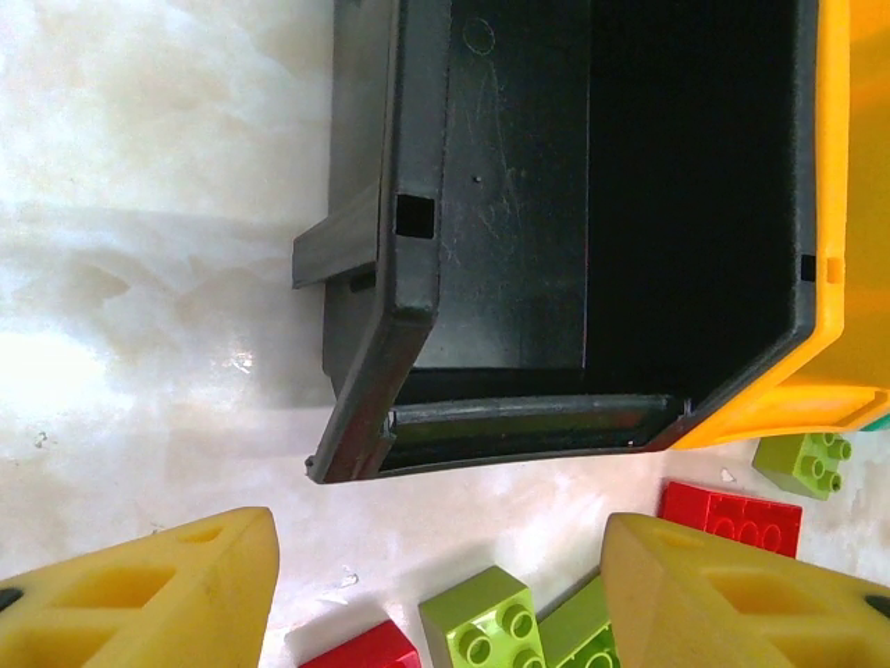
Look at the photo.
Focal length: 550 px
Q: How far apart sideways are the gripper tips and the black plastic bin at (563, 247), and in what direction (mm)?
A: Should be 45 mm to the right.
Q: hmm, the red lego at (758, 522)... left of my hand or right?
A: The red lego at (758, 522)? right.
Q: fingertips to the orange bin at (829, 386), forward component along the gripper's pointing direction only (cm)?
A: 11 cm.
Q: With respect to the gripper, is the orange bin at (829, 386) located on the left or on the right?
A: Right, judging by the image.
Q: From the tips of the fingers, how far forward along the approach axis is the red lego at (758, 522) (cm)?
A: The red lego at (758, 522) is 10 cm ahead.
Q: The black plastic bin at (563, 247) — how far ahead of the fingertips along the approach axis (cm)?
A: Estimated 13 cm.
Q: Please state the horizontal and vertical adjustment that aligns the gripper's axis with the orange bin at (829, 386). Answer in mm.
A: Go 149 mm to the right and 35 mm down.
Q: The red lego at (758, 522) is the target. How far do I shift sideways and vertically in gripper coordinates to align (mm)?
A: In the end effector's frame, pointing the fingers straight at the red lego at (758, 522) calls for a shift of 134 mm to the right and 97 mm down.
